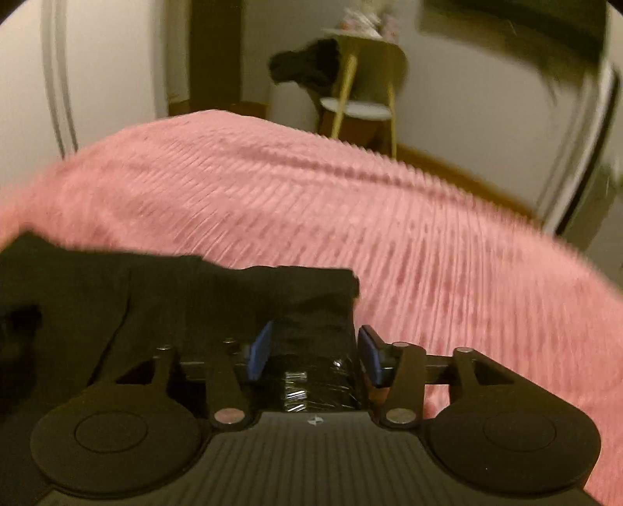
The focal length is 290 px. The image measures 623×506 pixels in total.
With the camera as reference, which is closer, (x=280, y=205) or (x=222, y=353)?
(x=222, y=353)

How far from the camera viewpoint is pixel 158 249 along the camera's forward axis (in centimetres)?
20.7

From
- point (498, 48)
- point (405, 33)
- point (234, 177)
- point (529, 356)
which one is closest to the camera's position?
point (529, 356)

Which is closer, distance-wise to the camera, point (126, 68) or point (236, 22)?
point (126, 68)

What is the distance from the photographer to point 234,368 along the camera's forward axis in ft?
0.269

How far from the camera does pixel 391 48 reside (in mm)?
1186

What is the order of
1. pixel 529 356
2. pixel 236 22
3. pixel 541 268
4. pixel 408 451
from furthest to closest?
1. pixel 236 22
2. pixel 541 268
3. pixel 529 356
4. pixel 408 451

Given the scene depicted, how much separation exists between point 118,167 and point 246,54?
2.088 meters

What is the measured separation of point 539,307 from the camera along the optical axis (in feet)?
0.603

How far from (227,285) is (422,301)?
126 millimetres

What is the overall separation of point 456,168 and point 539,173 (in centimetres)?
48.5

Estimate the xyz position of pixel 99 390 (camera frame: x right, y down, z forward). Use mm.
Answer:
(-55, 32, 53)

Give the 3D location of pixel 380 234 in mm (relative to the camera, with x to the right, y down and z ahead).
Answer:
(52, -25, 232)

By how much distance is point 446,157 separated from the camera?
141.5 centimetres

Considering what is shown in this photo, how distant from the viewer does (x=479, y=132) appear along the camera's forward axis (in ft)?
4.034

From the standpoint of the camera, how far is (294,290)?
0.157 meters

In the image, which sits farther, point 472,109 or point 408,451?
point 472,109

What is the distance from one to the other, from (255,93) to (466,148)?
1569 millimetres

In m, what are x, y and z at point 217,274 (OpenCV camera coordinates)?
(-0.057, 0.006, 0.160)

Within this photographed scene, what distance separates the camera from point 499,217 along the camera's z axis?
0.272 metres

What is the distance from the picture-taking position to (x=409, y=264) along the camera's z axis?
211mm

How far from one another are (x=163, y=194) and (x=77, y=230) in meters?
0.102

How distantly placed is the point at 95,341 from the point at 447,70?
1666 millimetres
